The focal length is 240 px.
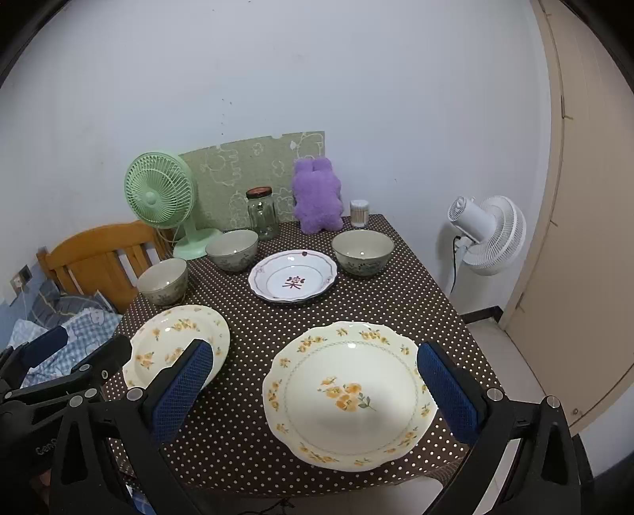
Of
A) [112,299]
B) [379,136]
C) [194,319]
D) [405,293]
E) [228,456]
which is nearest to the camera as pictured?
[228,456]

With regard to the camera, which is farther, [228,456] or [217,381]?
[217,381]

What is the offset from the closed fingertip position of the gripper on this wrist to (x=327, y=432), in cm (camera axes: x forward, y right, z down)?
(11.0, 1.4, 14.9)

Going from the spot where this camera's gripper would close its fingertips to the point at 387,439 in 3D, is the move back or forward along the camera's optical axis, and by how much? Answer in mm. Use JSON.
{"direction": "forward", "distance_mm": 86}

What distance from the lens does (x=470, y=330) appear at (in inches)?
44.88

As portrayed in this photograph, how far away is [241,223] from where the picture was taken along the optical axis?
752 mm

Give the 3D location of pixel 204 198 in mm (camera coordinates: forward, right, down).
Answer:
(685, -343, -226)

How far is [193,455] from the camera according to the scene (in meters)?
0.23

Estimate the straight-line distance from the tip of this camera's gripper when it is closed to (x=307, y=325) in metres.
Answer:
0.29

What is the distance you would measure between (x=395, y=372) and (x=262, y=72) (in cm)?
73.0

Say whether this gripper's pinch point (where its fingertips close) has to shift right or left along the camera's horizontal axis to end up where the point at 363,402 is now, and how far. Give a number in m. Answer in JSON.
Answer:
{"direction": "right", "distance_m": 0.060}

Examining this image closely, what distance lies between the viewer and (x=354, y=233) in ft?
1.70

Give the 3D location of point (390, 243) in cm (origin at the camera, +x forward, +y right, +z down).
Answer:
(47.5, 15.2, -5.5)

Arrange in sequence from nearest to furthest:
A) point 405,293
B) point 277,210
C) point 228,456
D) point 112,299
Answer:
1. point 228,456
2. point 405,293
3. point 277,210
4. point 112,299

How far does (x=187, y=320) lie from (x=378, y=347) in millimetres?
331

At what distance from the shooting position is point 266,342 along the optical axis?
39.3 cm

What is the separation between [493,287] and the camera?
1.05 m

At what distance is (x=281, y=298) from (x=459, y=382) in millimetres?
380

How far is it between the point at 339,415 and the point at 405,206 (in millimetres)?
702

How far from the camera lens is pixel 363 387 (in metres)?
0.29

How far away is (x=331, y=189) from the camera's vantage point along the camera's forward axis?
626 mm

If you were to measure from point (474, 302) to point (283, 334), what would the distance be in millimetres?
1158

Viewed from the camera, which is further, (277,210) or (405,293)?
(277,210)

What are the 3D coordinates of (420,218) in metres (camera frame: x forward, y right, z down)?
(0.799, 0.374, -0.187)

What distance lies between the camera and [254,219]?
615mm

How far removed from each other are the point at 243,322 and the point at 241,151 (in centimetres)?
47.6
